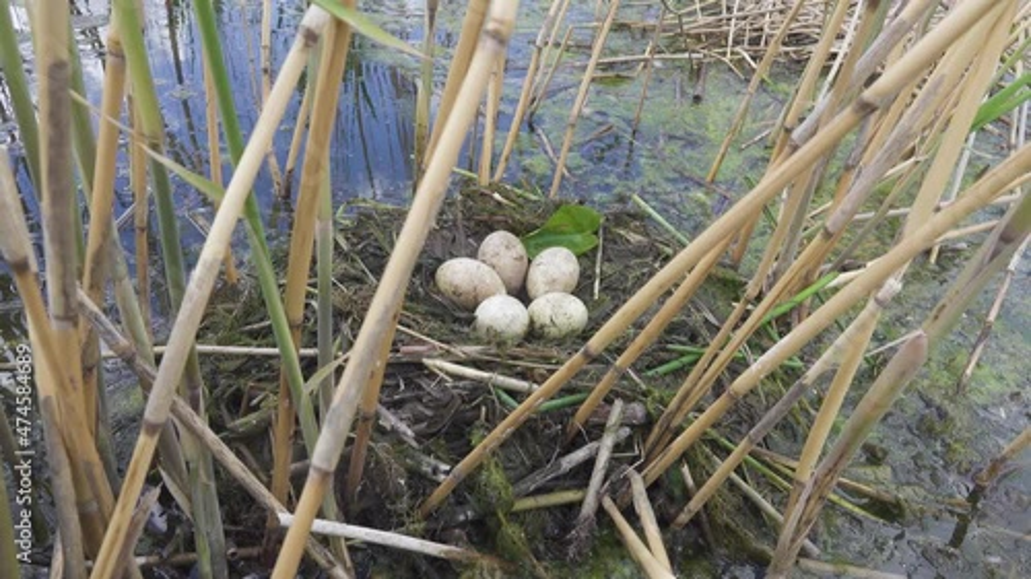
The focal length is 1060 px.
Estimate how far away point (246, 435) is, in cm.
64.2
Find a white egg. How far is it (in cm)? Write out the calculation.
Position in the image: (467, 281)
Endpoints: (436, 277), (504, 289)
Size in pixels = sqrt((504 - 436)**2 + (289 - 277)**2) = 69 px
True size ~ 5.1 cm
Distance from the camera = focal length * true size / size in pixels = 1060 * 5.1 / 69 = 78.3 cm
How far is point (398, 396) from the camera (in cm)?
68.1
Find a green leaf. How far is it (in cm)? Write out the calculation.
Position in the image: (566, 231)
Endpoints: (522, 244), (601, 219)
Size in pixels = sqrt((601 - 522)**2 + (244 - 219)**2) = 83 px
True size ~ 6.7 cm
Distance from the camera = focal length * true size / size in pixels = 1060 * 6.7 / 83 = 85.6 cm
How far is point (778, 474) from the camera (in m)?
0.70
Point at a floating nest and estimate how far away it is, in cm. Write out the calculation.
Position in the image: (456, 400)
Endpoints: (209, 413), (757, 413)
Size in pixels = 757 - 209 = 548 px
True size ~ 35.4 cm
Distance from the camera = focal length * true size / size in pixels = 1060 * 35.4 / 548 = 68.5 cm
